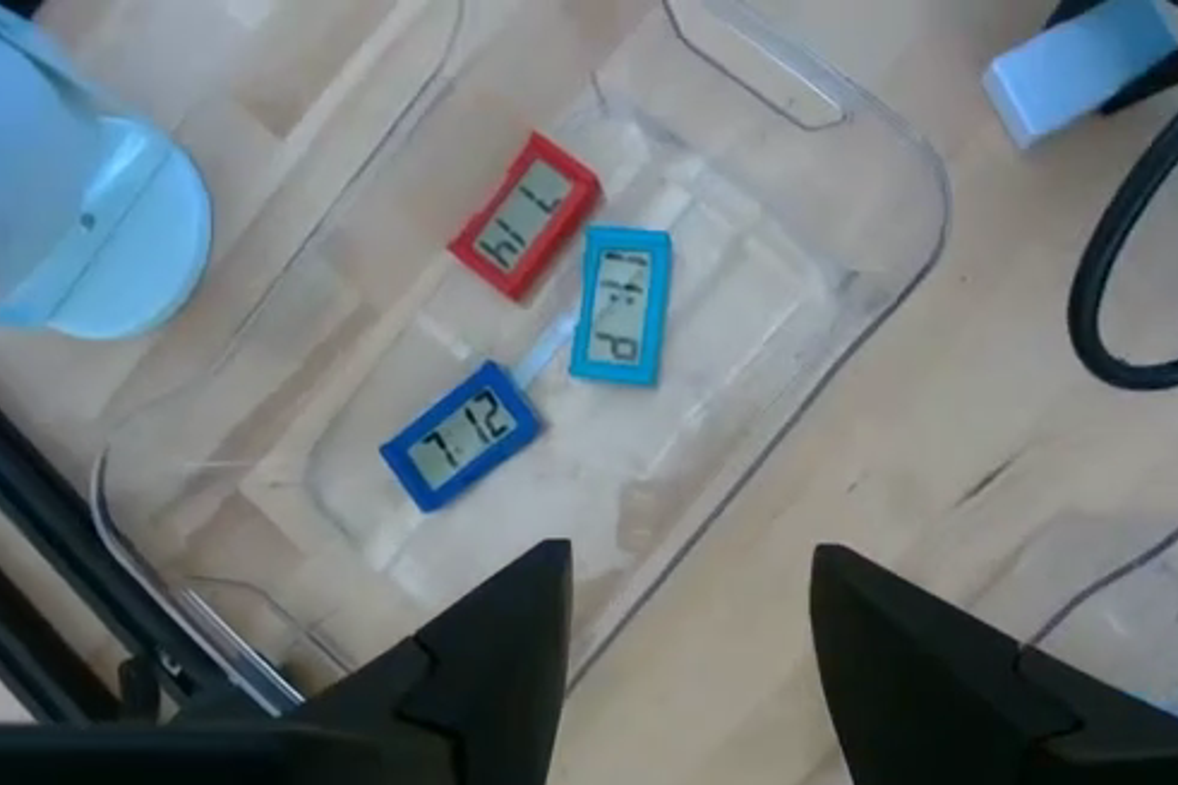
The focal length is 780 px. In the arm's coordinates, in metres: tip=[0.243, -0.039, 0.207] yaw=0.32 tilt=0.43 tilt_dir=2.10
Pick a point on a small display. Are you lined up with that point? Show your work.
Small display: at (526, 224)
Going straight down, the gripper lands at: (693, 520)
Error right in the image ≈ -0.068 m
Error up in the image ≈ 0.125 m
Image right, in the arm's axes = (cos(yaw), sin(yaw)) = (cos(0.32), sin(0.32)) = (0.949, 0.315)
Image up, in the arm's axes = (-sin(yaw), cos(yaw)) = (-0.315, 0.949)
Move = error right * image right + error up * image up = -0.068 * (0.949, 0.315) + 0.125 * (-0.315, 0.949) = (-0.104, 0.097) m
Goal = tip + move = (0.243, -0.039) + (-0.104, 0.097) = (0.139, 0.058) m
Distance to move = sqrt((-0.104)^2 + 0.097^2) = 0.142 m
Lined up (within 0.02 m)? 0.142 >= 0.02, so no
